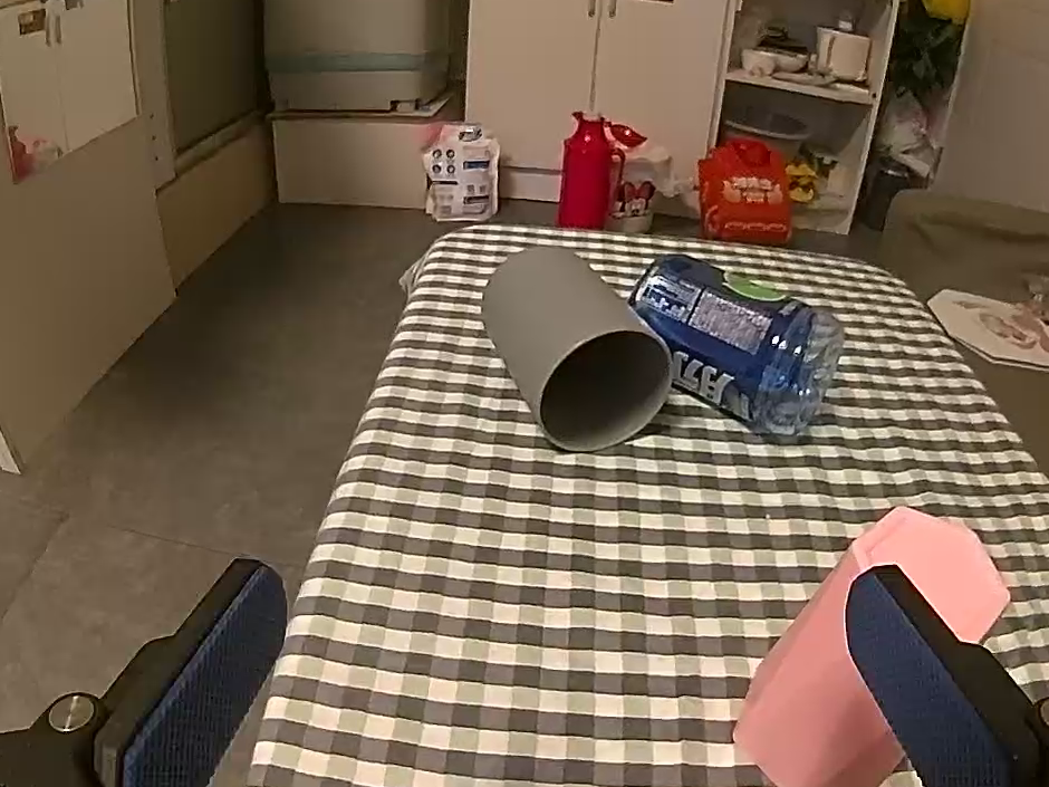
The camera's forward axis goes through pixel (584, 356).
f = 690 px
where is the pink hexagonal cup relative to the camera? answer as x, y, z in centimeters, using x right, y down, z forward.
7.7, 11.0, 18.1
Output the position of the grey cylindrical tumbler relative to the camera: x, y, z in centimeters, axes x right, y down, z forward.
1.5, -0.1, 37.1
